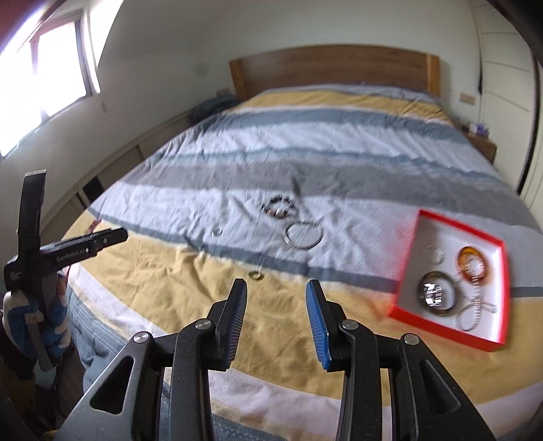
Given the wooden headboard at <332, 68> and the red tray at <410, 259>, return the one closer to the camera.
red tray
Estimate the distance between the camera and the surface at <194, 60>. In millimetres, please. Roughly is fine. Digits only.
1494
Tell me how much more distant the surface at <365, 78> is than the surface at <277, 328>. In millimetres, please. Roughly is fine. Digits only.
970
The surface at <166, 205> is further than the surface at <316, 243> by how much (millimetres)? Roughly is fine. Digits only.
180
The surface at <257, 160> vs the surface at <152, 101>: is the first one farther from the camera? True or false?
False.
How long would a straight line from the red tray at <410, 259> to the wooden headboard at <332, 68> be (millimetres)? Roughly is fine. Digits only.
1678
